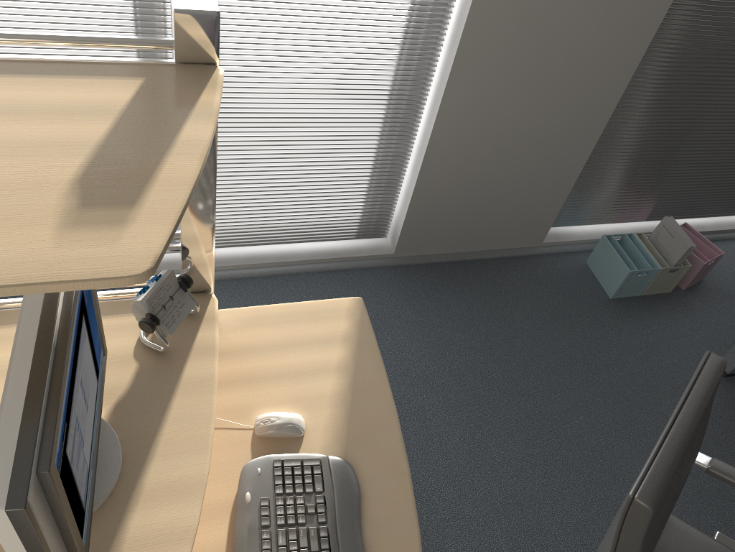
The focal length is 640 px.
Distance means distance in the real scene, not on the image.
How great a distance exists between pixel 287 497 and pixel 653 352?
7.01ft

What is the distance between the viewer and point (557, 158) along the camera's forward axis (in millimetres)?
2756

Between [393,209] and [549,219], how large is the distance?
800 millimetres

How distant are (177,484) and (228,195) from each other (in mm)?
1501

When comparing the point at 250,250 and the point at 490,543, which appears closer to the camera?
the point at 490,543

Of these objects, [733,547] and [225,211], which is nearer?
[733,547]

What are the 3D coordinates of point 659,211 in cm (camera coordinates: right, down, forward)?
(155, -34, 338)

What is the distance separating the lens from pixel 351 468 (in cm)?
142

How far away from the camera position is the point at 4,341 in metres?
1.30

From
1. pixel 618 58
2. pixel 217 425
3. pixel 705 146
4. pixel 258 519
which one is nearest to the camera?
pixel 258 519

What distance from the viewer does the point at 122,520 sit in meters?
1.11

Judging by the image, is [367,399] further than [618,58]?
No

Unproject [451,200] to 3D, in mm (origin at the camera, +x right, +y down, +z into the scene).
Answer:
(367, -326, 2769)

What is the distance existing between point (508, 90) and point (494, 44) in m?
0.22

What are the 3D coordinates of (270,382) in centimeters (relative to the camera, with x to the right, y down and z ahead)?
(-24, 26, 154)

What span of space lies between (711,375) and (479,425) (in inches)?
45.3

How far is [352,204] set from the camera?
8.90 ft

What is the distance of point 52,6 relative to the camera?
5.93 ft

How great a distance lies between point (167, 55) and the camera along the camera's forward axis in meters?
2.01

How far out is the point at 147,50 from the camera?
6.47ft

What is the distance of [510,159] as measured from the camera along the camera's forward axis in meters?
2.68

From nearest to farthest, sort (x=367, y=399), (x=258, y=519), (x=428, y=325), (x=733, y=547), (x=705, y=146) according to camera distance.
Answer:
1. (x=258, y=519)
2. (x=367, y=399)
3. (x=733, y=547)
4. (x=428, y=325)
5. (x=705, y=146)

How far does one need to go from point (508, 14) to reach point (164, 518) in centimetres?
187
